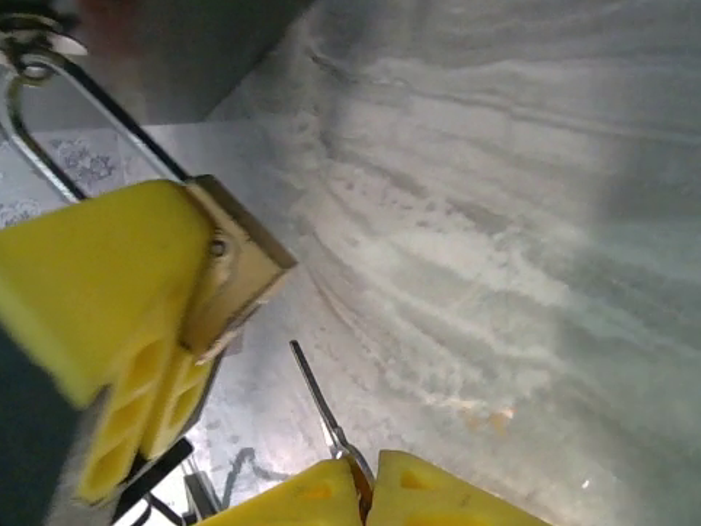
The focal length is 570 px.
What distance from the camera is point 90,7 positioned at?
0.356ft

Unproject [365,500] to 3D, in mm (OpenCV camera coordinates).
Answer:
(2, 32, 75)

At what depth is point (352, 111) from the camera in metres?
0.115

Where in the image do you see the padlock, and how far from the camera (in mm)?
(240, 272), 111 mm

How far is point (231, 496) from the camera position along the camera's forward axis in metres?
0.323

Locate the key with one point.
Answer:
(322, 398)

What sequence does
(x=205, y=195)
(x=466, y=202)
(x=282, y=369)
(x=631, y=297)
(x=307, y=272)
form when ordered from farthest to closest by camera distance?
(x=282, y=369), (x=307, y=272), (x=205, y=195), (x=466, y=202), (x=631, y=297)

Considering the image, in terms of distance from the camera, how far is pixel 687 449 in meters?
0.059

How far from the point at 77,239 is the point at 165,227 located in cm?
1.5

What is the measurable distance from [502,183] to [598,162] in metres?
0.017

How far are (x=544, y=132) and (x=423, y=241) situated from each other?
0.034 meters

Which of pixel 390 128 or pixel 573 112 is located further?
pixel 390 128

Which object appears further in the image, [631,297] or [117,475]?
[117,475]

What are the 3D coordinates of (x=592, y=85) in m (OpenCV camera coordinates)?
(0.027, -0.020, 0.063)

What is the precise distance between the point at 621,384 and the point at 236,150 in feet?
0.517

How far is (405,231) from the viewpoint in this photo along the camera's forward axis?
0.105m

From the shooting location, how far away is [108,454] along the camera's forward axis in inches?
4.30

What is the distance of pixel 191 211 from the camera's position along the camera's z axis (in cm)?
10.7

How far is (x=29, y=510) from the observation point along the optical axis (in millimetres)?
98
